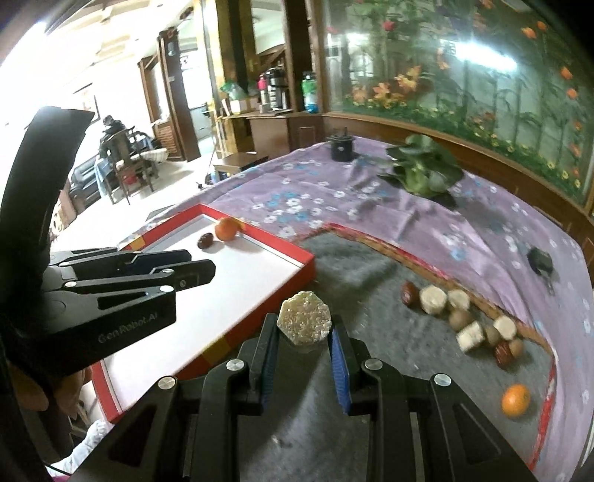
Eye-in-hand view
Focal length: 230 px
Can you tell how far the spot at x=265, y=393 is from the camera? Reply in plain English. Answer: I'd say 0.073 m.
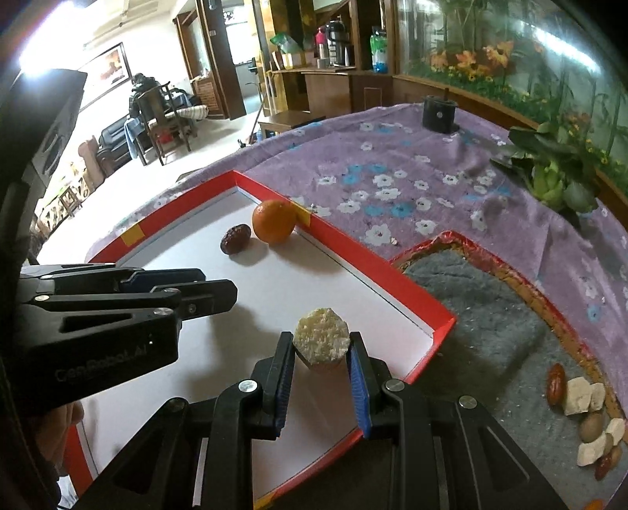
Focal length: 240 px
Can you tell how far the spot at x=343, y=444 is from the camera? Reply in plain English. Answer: I'd say 0.082 m.
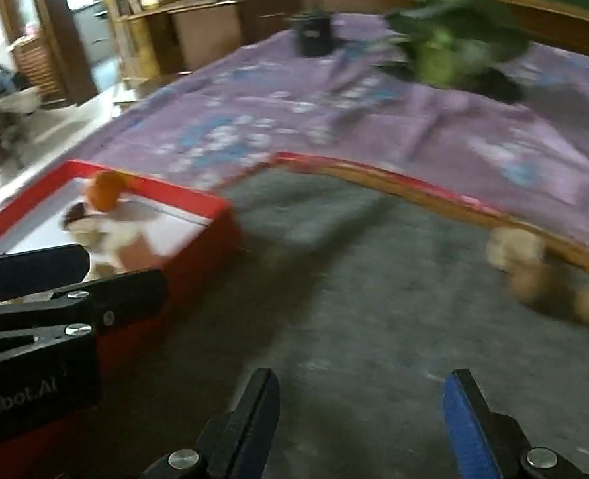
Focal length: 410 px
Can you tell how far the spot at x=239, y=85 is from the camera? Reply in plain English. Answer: I'd say 0.495 m.
